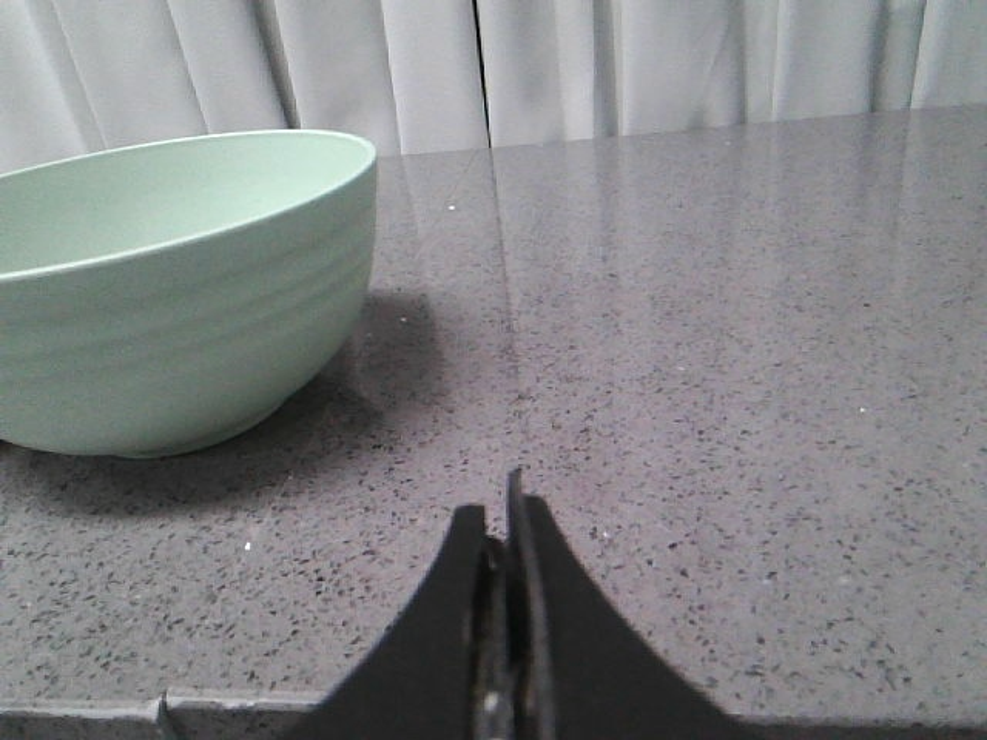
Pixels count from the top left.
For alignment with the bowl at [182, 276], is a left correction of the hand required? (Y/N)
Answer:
Y
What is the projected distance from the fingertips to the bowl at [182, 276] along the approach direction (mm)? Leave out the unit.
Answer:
121
